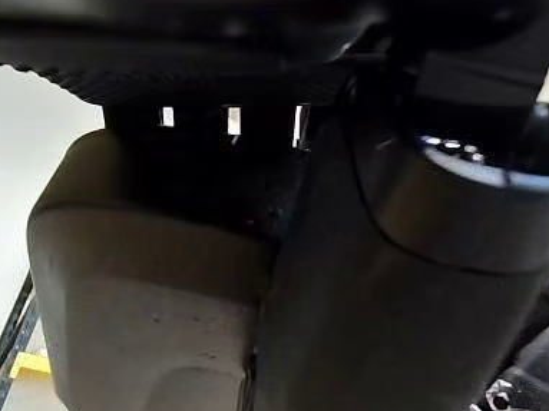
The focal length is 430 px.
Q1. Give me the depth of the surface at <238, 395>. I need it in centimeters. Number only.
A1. 10.3

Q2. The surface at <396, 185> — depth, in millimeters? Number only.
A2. 64

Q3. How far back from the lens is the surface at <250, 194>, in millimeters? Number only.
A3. 89

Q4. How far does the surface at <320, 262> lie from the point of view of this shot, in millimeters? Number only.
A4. 76

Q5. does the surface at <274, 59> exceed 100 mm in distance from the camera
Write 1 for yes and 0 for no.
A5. 0

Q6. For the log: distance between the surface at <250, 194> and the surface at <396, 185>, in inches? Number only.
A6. 1.3

